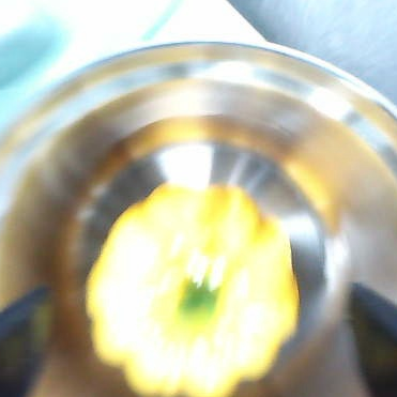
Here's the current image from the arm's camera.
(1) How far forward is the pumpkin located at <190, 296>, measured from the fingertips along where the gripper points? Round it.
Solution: roughly 0.04 metres
